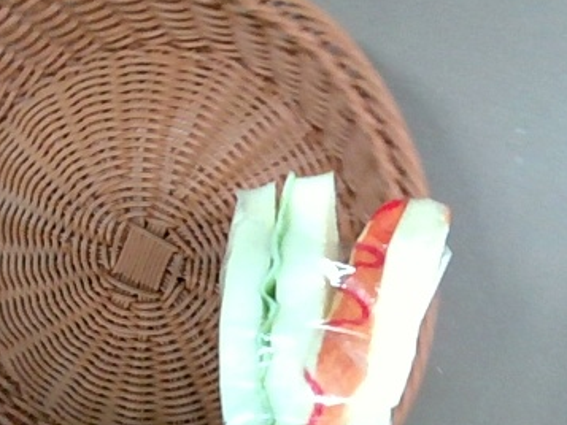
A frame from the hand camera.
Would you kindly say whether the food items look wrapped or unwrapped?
Wrapped in clear plastic
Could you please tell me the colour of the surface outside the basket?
Grey
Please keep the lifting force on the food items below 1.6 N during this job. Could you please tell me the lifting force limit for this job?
1.6 N
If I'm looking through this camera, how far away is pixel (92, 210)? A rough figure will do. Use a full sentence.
The image puts pixel (92, 210) at a depth of 331mm.
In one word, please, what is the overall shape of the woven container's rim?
Round
